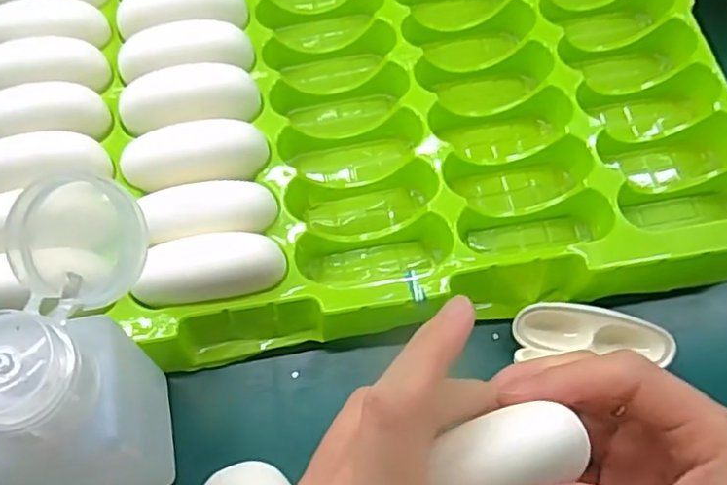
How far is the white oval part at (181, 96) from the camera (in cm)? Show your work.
Edge pixels: (118, 106), (258, 88)
Actual span ≈ 7.1 cm
Span in pixels = √((258 − 118)² + (106 − 88)²) = 141 px
Focal length ≈ 630 px
Depth = focal length × actual span ÷ span in pixels = 630 × 7.1 ÷ 141 = 31.7 cm
